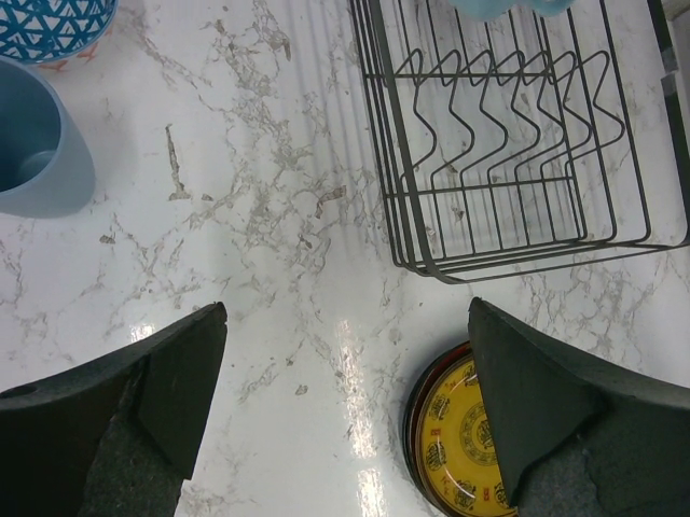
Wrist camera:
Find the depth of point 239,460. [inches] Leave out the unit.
12.8
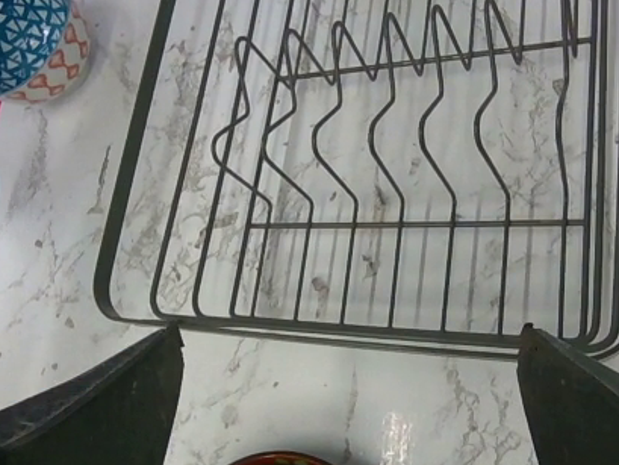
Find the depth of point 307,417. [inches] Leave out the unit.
13.8
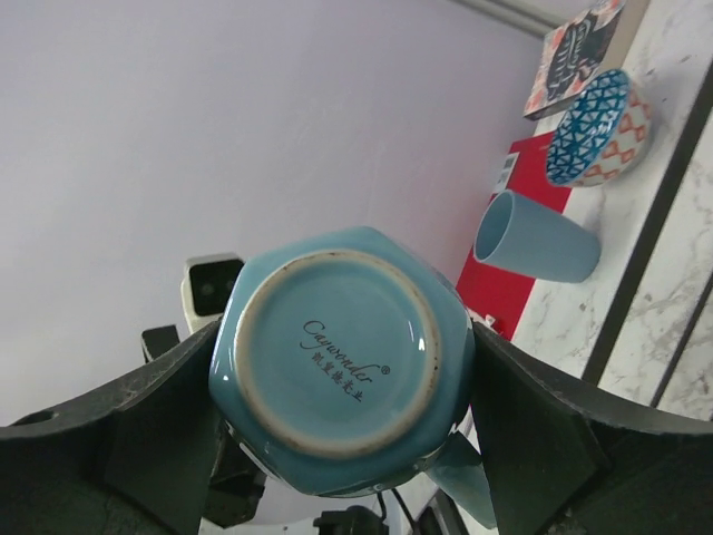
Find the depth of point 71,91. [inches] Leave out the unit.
27.2
